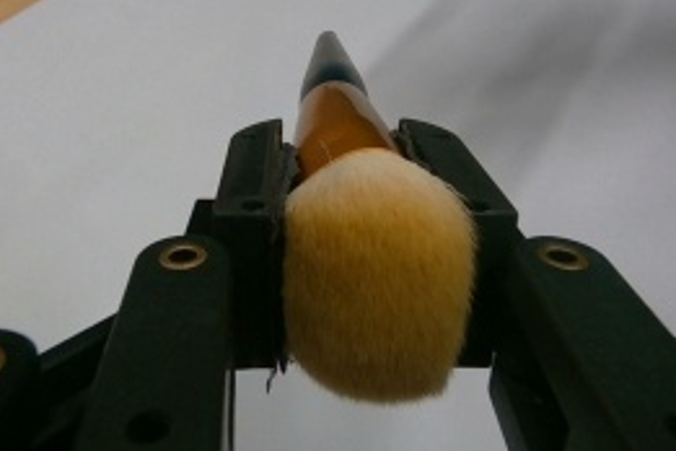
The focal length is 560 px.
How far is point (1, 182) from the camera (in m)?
0.304
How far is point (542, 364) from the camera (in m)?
0.062
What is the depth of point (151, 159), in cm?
31.0
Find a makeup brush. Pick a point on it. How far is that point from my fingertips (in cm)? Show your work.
Where the fingertips would meet: pixel (338, 183), depth ~ 11.2 cm
Makeup brush: pixel (382, 242), depth ~ 7.1 cm
Forward = object depth - fingertip depth = 7.1 - 11.2 = -4.1 cm
Right of the fingertips ~ 0.2 cm
Down from the fingertips ~ 0.5 cm
Straight-line distance = sqrt(forward**2 + right**2 + down**2) = sqrt((-4.1)**2 + 0.2**2 + 0.5**2) = 4.1 cm
